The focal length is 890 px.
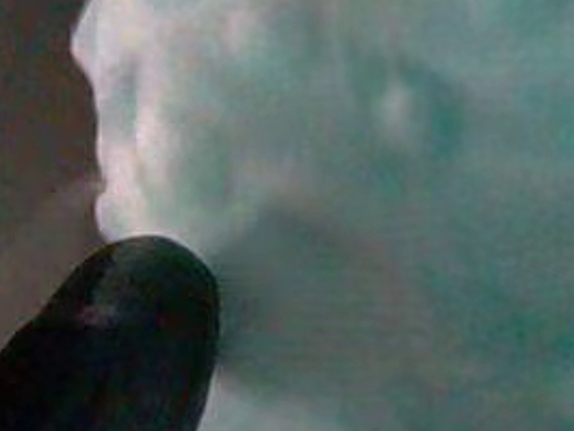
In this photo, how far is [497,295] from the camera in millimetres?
95

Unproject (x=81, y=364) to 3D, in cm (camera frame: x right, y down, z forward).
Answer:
(-1.6, 1.2, 7.5)

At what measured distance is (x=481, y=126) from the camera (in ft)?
0.30

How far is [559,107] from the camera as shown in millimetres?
89

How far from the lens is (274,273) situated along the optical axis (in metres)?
0.10

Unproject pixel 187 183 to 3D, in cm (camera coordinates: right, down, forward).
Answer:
(-1.2, -0.4, 11.0)

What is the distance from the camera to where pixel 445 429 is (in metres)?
0.10

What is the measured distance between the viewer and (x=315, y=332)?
4.09 inches

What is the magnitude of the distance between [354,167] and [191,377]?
29 mm

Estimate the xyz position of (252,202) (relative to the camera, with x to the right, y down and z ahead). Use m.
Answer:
(-0.004, -0.002, 0.105)

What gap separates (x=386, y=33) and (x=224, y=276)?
0.114 feet

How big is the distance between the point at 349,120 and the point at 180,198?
0.98 inches

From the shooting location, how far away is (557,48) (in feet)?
0.29

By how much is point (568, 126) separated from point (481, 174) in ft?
0.04

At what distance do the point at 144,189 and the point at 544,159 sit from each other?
0.170 ft

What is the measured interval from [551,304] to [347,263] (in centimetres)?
2.4

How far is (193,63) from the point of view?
11.1 centimetres

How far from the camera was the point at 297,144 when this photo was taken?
0.10 m
